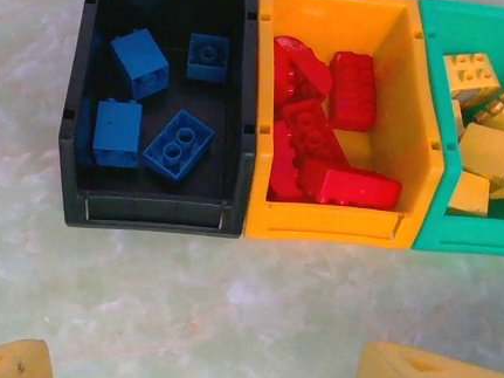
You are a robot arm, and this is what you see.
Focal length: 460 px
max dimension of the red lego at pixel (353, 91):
2.6 inches
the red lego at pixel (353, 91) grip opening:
1.4 inches
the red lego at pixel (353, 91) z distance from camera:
14.5 inches
